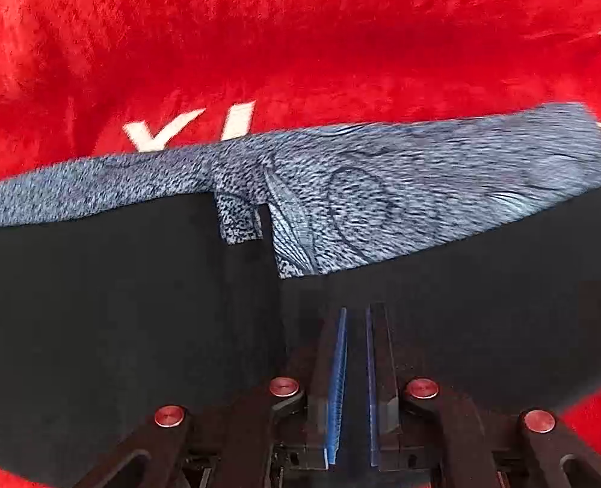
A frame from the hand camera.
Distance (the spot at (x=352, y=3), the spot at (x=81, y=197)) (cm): 18
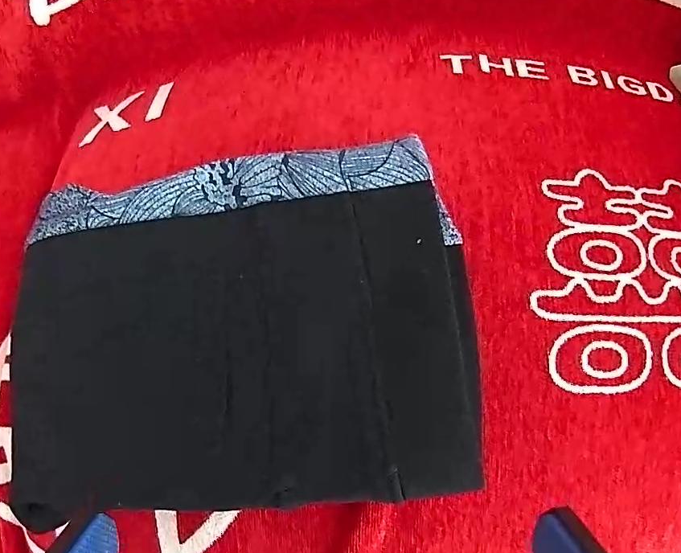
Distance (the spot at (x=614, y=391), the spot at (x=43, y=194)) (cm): 52
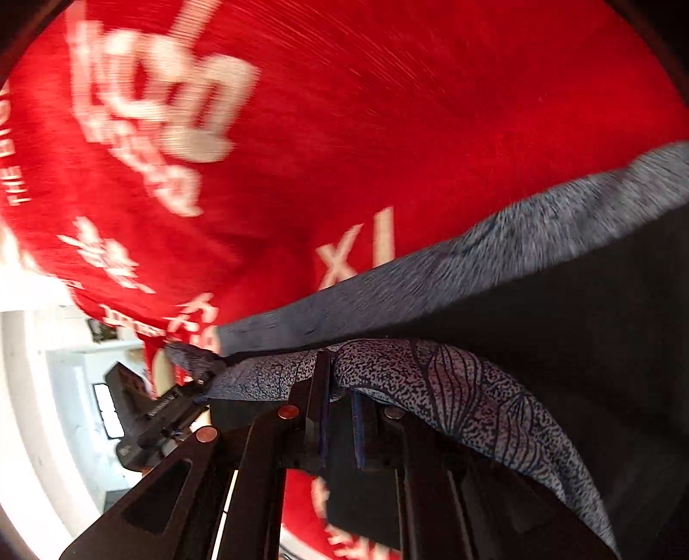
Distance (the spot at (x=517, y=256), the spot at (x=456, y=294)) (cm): 4
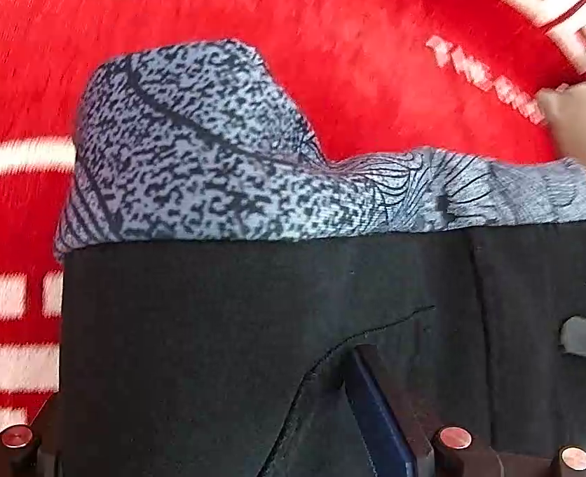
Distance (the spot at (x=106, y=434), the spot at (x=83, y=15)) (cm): 21
